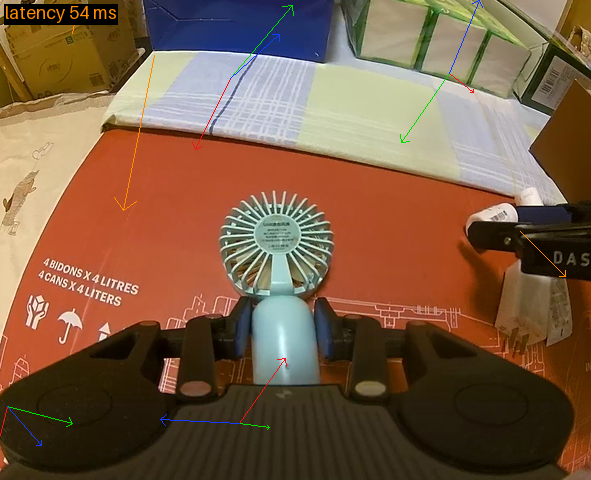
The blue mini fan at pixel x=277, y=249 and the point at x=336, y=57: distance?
0.287 m
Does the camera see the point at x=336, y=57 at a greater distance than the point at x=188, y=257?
yes
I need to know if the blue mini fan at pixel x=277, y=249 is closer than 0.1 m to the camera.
no
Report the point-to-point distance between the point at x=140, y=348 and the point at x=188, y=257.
0.115 m
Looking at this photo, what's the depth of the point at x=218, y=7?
0.249 m
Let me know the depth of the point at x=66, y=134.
0.596 m
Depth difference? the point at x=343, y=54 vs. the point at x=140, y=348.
0.247 m
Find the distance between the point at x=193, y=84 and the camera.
0.265 m
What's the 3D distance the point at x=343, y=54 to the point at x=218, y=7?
0.164 m
